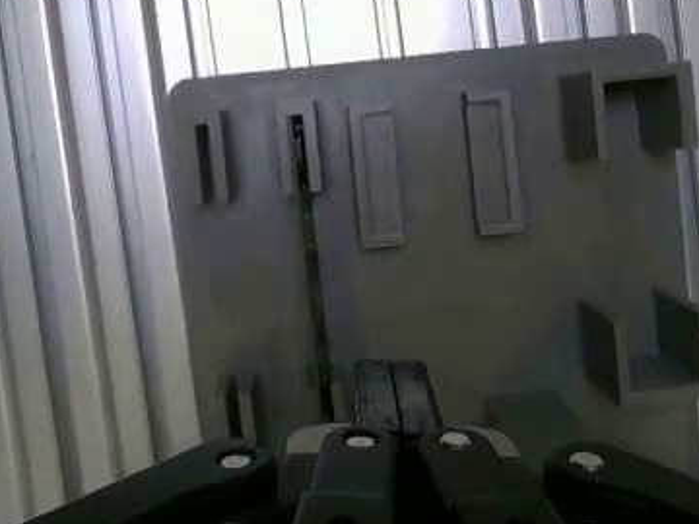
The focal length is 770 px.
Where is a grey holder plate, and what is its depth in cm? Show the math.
Position in the image: (496, 204)
Opposite edges: (181, 267), (679, 216)
Apparent size = sqrt((679 - 181)^2 + (267 - 216)^2) = 501 px
True size ≈ 20.9 cm
Distance = focal length * true size / apparent size = 770 * 20.9 / 501 = 32.1 cm
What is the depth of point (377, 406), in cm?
12.9
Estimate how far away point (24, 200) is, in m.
0.322
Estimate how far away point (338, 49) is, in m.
0.320
